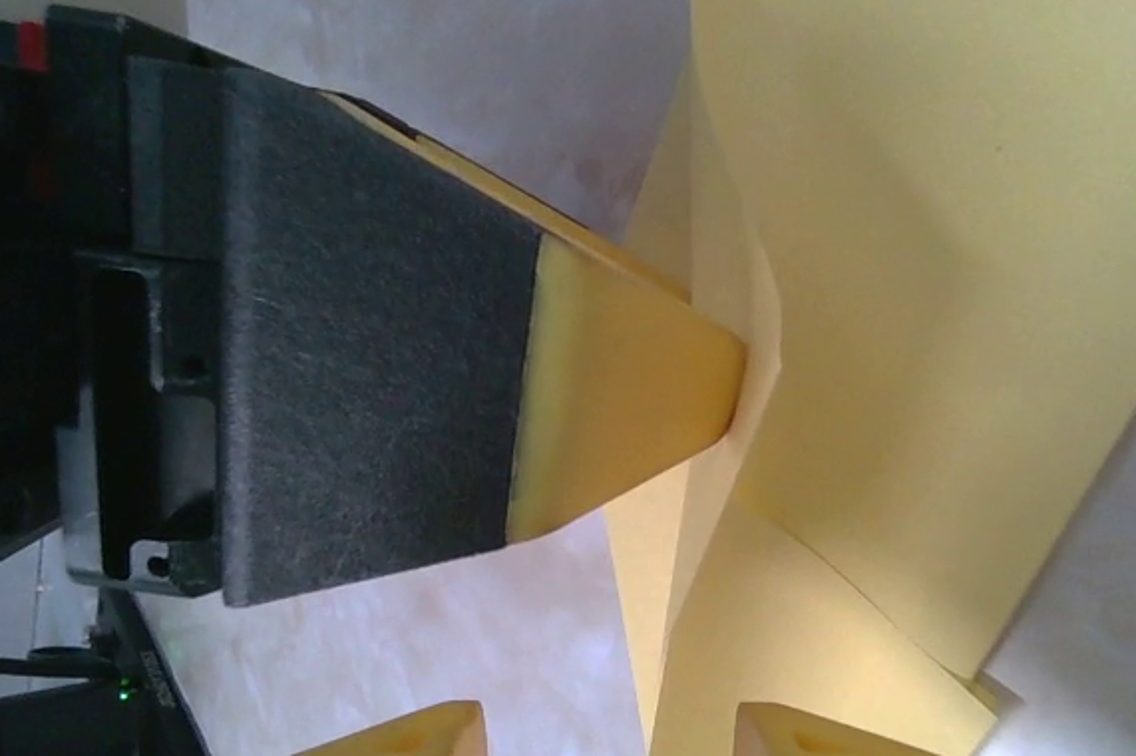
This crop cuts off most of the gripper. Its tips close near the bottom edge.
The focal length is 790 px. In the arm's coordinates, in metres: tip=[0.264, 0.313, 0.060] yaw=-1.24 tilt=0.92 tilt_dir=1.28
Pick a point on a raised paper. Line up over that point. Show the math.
Raised paper: pixel (963, 259)
Going straight down, the gripper lands at: (831, 669)
Gap right in the picture ≈ 0.023 m
Gap up in the picture ≈ 0.063 m
Picture right, in the arm's axes = (cos(yaw), sin(yaw)) = (cos(-1.24), sin(-1.24)) = (0.325, -0.946)
Picture up, in the arm's axes = (-sin(yaw), cos(yaw)) = (0.946, 0.325)
Move = gap right × picture right + gap up × picture up = 0.023 × (0.325, -0.946) + 0.063 × (0.946, 0.325) = (0.067, -0.001) m
New position = tip + move = (0.264, 0.313) + (0.067, -0.001) = (0.331, 0.312) m
Distance to move = √(0.067² + (-0.001)²) = 0.067 m
Lined up to begin with (within 0.02 m)? 0.067 ≥ 0.02, so no
